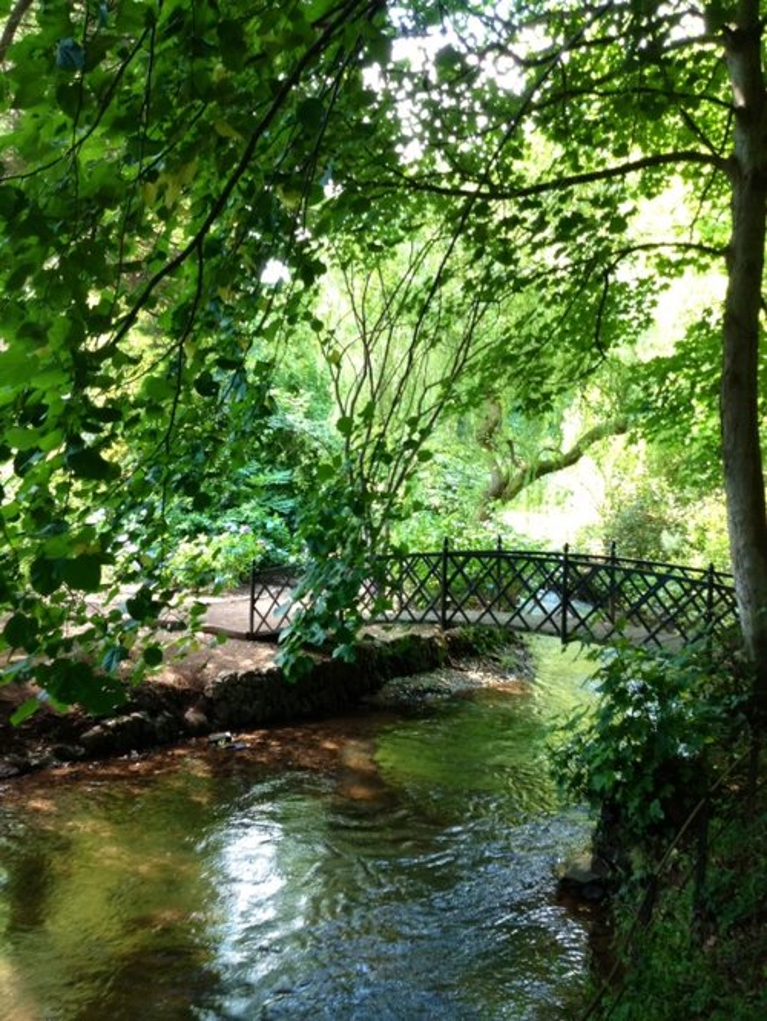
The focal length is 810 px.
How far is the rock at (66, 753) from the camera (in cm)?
863.3
